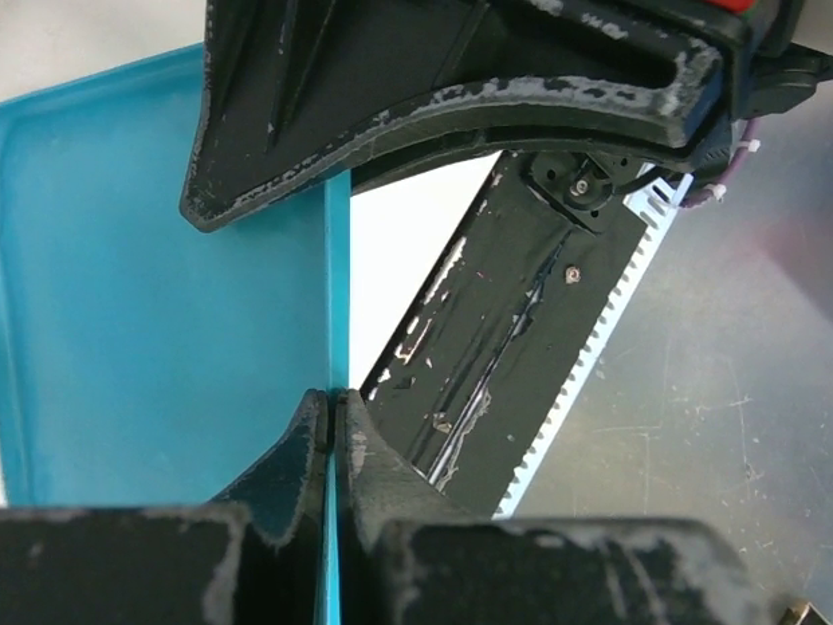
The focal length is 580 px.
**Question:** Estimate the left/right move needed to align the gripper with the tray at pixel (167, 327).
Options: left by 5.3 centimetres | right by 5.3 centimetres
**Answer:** left by 5.3 centimetres

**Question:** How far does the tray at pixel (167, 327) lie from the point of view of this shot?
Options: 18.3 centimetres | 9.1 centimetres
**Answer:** 18.3 centimetres

